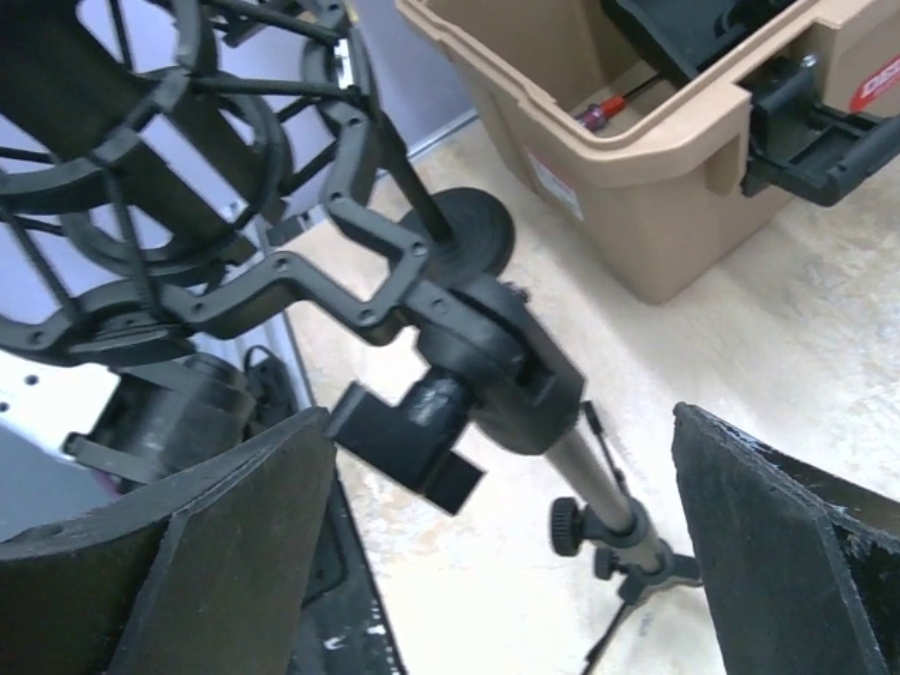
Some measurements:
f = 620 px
Cutting the print down the middle and keeping only the left piece, would you still have most of the red label at pixel x=886, y=76?
1. no
2. yes
1. no
Which way should the camera turn, right or left, for the tan case at pixel x=641, y=181 to still be visible after whatever is at the centre of the current view has left the frame?
1. left
2. right
2. right
If this photo were rotated 360 degrees, which side would the red label at pixel x=886, y=76 be on, left or right?
1. right
2. left
1. right
Suppose the tan case at pixel x=641, y=181 gets nudged to the left in the picture; would it end up more centred?
1. yes
2. no
1. yes
